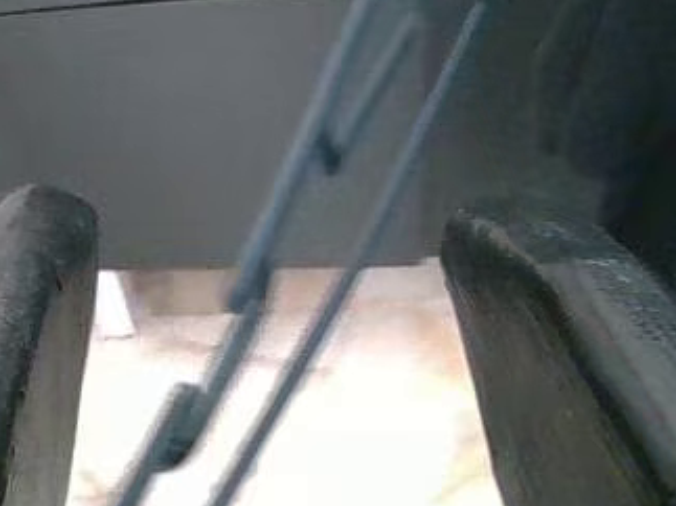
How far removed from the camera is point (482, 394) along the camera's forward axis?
0.099 meters

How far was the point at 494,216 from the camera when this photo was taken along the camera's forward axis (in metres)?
0.092

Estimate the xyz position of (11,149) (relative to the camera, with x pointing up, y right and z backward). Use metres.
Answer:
(0.094, -0.298, -0.748)

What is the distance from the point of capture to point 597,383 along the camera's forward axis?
7.0 centimetres

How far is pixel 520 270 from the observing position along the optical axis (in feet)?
0.269

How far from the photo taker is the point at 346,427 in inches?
37.97

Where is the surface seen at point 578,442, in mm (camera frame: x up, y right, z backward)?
(-15, 19, -73)

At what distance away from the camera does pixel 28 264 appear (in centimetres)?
7.2

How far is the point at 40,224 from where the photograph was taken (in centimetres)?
7.9

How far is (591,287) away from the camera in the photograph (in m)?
0.075

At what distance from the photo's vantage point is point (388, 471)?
0.928 meters

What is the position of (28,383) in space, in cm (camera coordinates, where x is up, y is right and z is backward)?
(-1.0, -2.3, -6.3)
